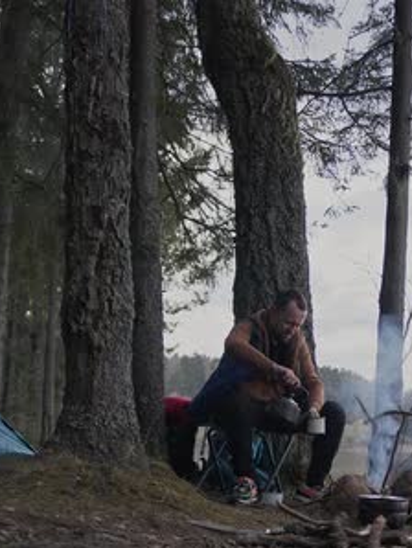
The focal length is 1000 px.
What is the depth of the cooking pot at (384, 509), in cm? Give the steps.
Edges: (357, 506), (409, 514)
Actual span: about 26.8 cm
Apparent span = sqrt((409 - 357)^2 + (514 - 506)^2) = 53 px
Depth = focal length * actual span / apparent span = 1000 * 26.8 / 53 = 505.7 cm
